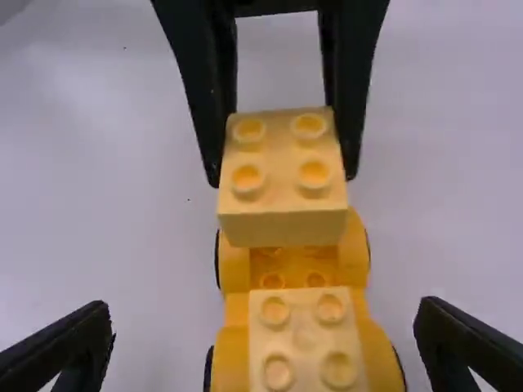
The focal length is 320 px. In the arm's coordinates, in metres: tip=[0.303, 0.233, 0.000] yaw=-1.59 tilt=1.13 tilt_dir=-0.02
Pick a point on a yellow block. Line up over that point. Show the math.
Yellow block: at (282, 195)
Spot straight below the gripper: (264, 317)
Error right in the picture ≈ 0.006 m
Error up in the picture ≈ 0.019 m
Picture right, in the arm's axes = (cos(yaw), sin(yaw)) = (cos(-1.59), sin(-1.59)) = (-0.019, -1.000)
Picture up, in the arm's axes = (-sin(yaw), cos(yaw)) = (1.000, -0.019)
Move = error right × picture right + error up × picture up = 0.006 × (-0.019, -1.000) + 0.019 × (1.000, -0.019) = (0.019, -0.006) m
Goal = tip + move = (0.303, 0.233) + (0.019, -0.006) = (0.322, 0.227) m
Distance to move = √(0.019² + (-0.006)²) = 0.01992 m
Lined up before moving (within 0.02 m)? 0.01992 < 0.02, so yes
